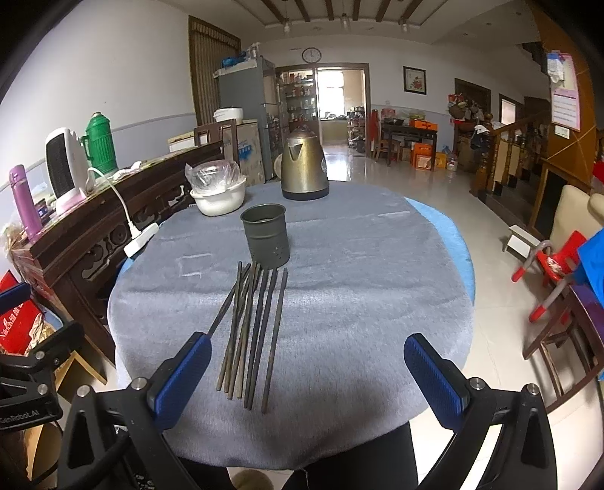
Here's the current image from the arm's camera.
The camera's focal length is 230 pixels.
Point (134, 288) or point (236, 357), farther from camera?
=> point (134, 288)
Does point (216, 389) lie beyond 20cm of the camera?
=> yes
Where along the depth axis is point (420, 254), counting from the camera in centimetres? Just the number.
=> 42.9
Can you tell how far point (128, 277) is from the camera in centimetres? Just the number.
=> 42.7
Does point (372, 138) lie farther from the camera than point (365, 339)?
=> yes
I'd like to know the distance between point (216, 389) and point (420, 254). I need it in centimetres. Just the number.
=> 42.6
